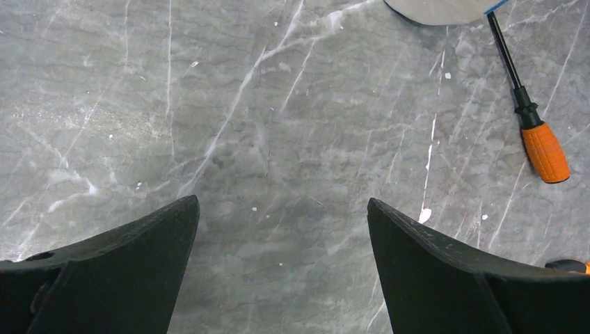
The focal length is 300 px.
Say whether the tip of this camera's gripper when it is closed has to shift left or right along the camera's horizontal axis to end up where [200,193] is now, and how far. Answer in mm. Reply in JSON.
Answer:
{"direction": "left", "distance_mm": 52}

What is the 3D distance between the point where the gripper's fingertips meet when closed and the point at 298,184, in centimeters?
6.5

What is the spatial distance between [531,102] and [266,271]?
30.3 centimetres

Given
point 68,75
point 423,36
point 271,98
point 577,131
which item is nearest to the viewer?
point 68,75

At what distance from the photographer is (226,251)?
0.642 ft

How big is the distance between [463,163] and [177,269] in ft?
0.86

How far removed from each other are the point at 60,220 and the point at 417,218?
253mm

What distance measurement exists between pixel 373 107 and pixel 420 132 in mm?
53

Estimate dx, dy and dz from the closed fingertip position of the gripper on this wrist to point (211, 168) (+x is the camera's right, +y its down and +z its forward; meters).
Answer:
(-0.046, -0.018, 0.041)

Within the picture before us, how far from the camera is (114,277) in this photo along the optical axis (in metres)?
0.08

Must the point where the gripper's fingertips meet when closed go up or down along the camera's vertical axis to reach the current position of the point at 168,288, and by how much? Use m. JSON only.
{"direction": "down", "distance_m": 0.029}

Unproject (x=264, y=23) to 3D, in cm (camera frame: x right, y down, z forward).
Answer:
(-2.0, -9.7, 20.0)

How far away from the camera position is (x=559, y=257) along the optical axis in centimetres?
34.8

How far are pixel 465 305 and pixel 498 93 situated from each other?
0.30m

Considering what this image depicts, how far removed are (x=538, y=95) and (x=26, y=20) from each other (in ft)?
1.43

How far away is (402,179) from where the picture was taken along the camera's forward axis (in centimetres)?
25.1

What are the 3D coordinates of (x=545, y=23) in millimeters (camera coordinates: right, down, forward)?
(274, -158, 323)

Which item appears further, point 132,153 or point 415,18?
point 415,18

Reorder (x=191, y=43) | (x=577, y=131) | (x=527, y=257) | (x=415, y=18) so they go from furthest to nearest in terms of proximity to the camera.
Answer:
(x=577, y=131) → (x=527, y=257) → (x=415, y=18) → (x=191, y=43)

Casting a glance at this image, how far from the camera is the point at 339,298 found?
9.09 inches

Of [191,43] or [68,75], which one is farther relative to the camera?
[191,43]

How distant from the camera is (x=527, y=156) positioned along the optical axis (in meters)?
0.32

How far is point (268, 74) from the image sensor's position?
0.20 m

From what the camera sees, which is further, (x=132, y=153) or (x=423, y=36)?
(x=423, y=36)

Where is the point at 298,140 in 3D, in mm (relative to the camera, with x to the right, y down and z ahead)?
(3, -20, 213)

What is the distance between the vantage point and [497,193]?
0.30 meters

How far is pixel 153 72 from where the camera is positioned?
175 millimetres
